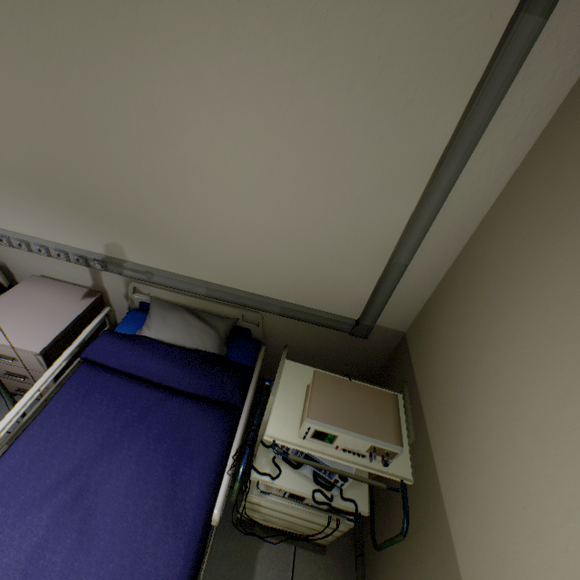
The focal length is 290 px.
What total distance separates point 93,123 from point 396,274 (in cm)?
173

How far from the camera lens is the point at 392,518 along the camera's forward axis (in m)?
1.53

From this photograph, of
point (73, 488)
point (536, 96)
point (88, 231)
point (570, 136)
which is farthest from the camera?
point (88, 231)

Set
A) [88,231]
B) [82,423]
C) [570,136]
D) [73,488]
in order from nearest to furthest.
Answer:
[570,136] < [73,488] < [82,423] < [88,231]

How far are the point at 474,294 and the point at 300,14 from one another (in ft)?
4.41

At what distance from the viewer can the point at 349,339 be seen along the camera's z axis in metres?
2.06

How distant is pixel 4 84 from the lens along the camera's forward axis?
1363 millimetres

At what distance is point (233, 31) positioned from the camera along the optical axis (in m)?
1.13

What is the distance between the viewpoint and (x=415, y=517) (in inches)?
53.1

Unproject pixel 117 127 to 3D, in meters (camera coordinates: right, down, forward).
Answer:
(-0.84, -0.79, 1.41)

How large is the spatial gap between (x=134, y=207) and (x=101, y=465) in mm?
1327

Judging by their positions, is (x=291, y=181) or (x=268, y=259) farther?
(x=268, y=259)

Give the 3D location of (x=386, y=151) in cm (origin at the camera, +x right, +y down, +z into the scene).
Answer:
(43, -62, 130)

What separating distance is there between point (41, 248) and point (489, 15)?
8.42 feet

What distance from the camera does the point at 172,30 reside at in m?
1.15

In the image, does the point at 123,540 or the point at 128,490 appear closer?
the point at 123,540

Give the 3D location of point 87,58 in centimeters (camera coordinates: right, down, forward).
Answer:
(-87, -100, 125)

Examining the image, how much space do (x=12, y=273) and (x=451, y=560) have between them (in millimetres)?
3080

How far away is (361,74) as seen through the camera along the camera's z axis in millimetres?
1151

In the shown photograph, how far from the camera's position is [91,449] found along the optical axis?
1.38 metres

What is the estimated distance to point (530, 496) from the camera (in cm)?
85

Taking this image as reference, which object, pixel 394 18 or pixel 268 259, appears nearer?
pixel 394 18

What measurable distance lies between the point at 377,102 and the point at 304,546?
2.34 m
